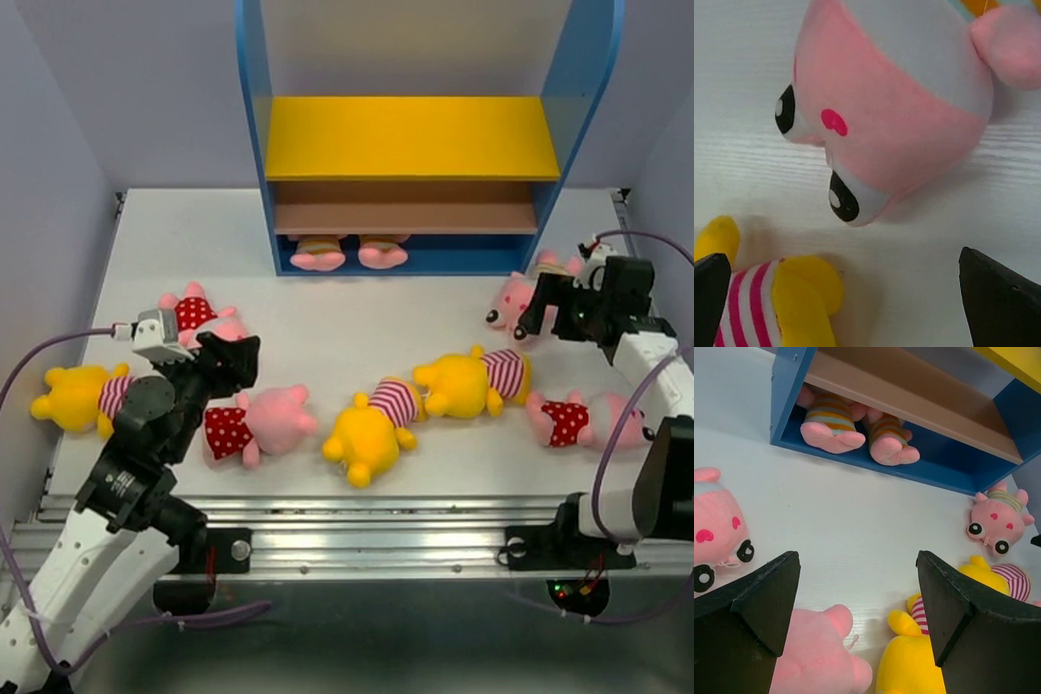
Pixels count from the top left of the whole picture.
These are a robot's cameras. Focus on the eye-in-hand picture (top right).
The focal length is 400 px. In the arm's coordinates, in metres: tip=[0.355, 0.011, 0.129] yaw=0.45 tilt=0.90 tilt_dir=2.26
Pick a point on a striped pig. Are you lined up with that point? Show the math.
Striped pig: pixel (886, 114)
Where the gripper would land, going straight down: (895, 237)
Offset right in the picture ~ 0.014 m (as if seen from straight overhead; perspective puts the point's pixel left of the landing spot)
Offset up in the picture ~ 0.058 m
Picture right, in the arm's axes = (cos(yaw), sin(yaw)) = (cos(0.45), sin(0.45)) = (0.900, 0.435)
Picture up, in the arm's axes = (-sin(yaw), cos(yaw)) = (-0.435, 0.900)
Move = offset right * picture right + offset up * picture up = 0.014 * (0.900, 0.435) + 0.058 * (-0.435, 0.900) = (-0.013, 0.058) m
Target = tip + move = (0.355, 0.011) + (-0.013, 0.058) = (0.342, 0.069) m
Distance to move = sqrt((-0.013)**2 + 0.058**2) = 0.059 m
Lined up (within 0.02 m)? 0.059 >= 0.02, so no
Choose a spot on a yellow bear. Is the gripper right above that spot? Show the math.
Yellow bear: pixel (774, 346)
Where the gripper would land, going straight down: (895, 237)
Offset right in the picture ~ -0.044 m
Offset up in the picture ~ -0.045 m
Picture right, in the arm's axes = (cos(yaw), sin(yaw)) = (cos(0.45), sin(0.45)) = (0.900, 0.435)
Picture up, in the arm's axes = (-sin(yaw), cos(yaw)) = (-0.435, 0.900)
Move = offset right * picture right + offset up * picture up = -0.044 * (0.900, 0.435) + (-0.045) * (-0.435, 0.900) = (-0.020, -0.060) m
Target = tip + move = (0.355, 0.011) + (-0.020, -0.060) = (0.335, -0.049) m
Distance to move = sqrt((-0.020)**2 + (-0.060)**2) = 0.063 m
Lined up (within 0.02 m)? 0.063 >= 0.02, so no
